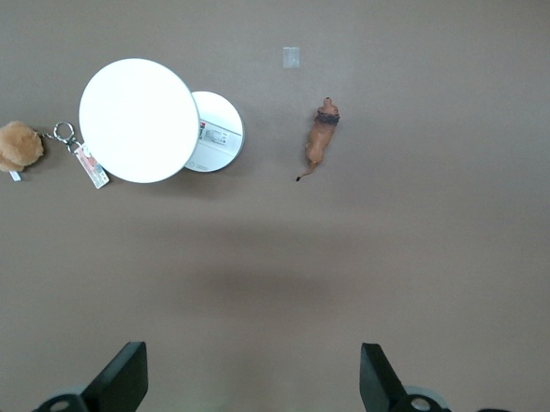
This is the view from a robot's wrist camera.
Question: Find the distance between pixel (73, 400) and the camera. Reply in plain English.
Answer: The camera is 4.1 inches from pixel (73, 400).

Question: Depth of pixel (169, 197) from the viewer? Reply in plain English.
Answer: Estimated at 23.1 inches.

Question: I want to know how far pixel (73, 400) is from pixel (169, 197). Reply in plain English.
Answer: 19.7 inches

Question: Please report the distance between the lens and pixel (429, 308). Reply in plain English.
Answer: Around 24.5 inches.

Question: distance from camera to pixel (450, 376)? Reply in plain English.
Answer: Depth: 25.4 inches.

